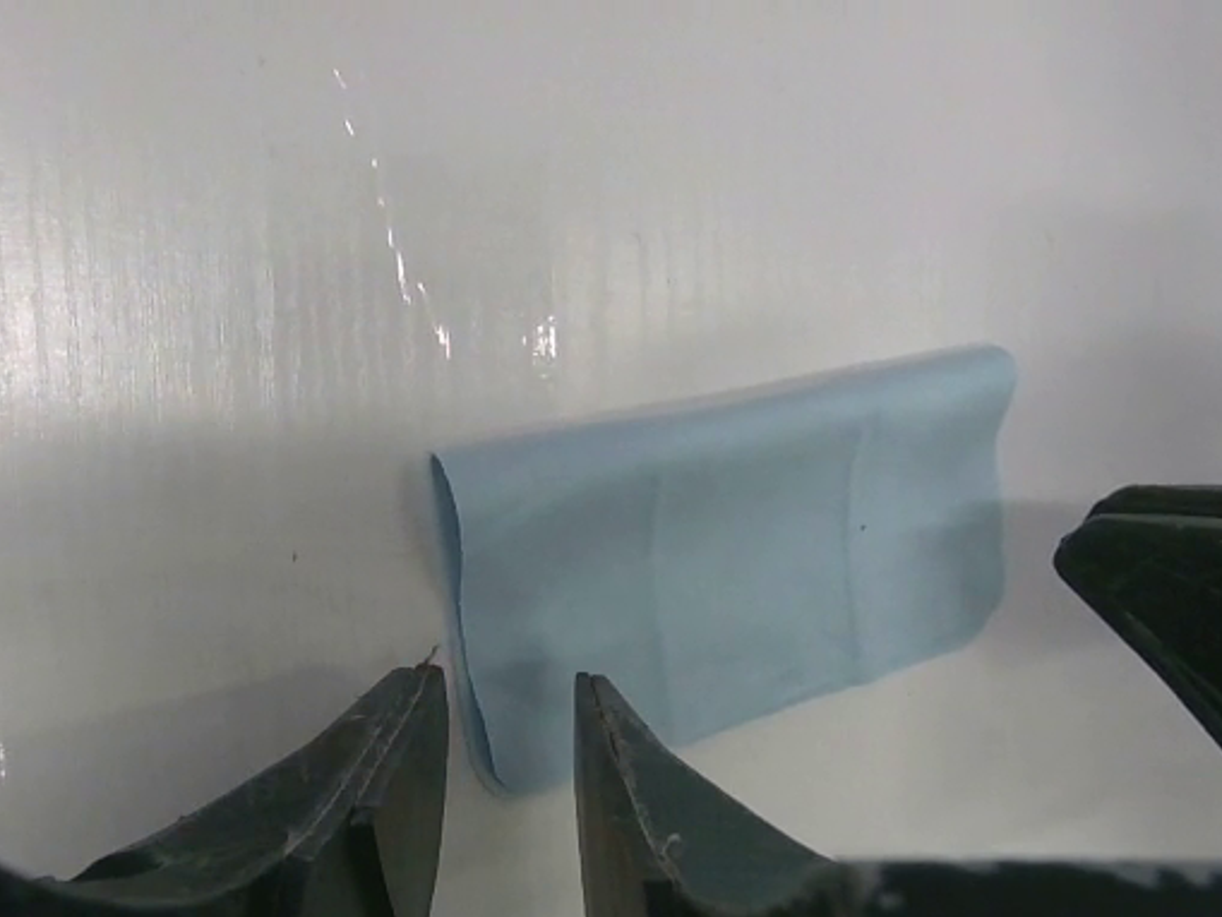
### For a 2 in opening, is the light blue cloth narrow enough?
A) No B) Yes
A

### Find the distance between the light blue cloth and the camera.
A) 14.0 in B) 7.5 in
B

